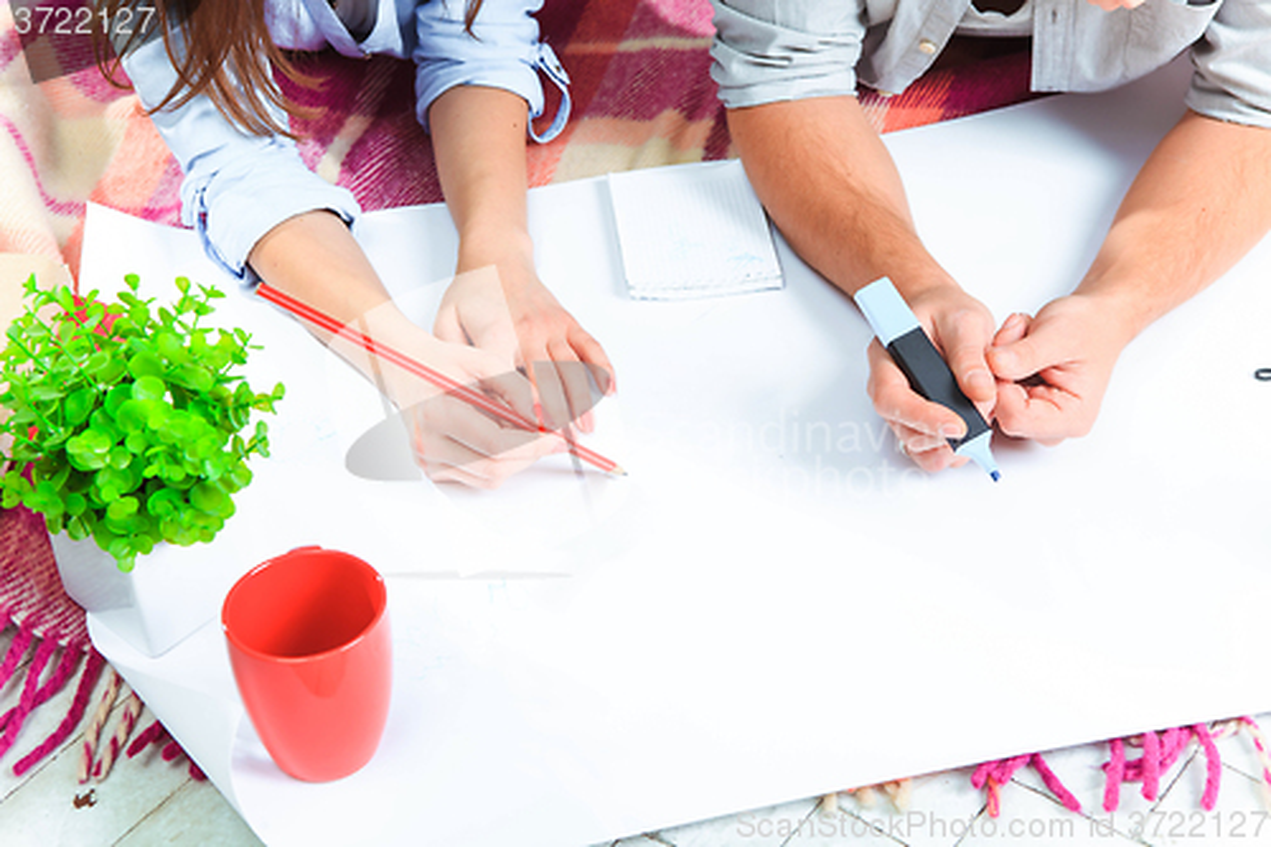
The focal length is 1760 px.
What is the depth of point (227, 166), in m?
0.953
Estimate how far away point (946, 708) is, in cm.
75.5
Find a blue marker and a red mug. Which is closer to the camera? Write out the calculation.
Blue marker: pixel (926, 367), depth: about 82.2 cm
Red mug: pixel (313, 660), depth: about 68.6 cm
Compare the depths: 68.6 < 82.2
Closer to the camera: red mug
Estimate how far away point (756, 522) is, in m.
0.824
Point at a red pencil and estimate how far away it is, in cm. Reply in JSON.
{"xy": [428, 375], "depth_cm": 85.9}
